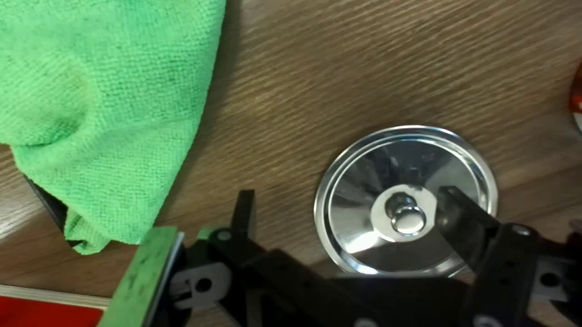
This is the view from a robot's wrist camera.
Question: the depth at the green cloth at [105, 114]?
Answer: 14.1 centimetres.

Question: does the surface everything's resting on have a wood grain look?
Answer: yes, brown wood grain

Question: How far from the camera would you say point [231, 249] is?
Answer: 10.3 centimetres.

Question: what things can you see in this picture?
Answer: green cloth, metal lid, black gripper, something red

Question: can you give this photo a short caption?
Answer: a robot gripper hovers over a shiny round lid with a green cloth lying nearby.

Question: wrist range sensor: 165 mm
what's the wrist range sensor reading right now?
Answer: the wrist range sensor reads 165 mm.

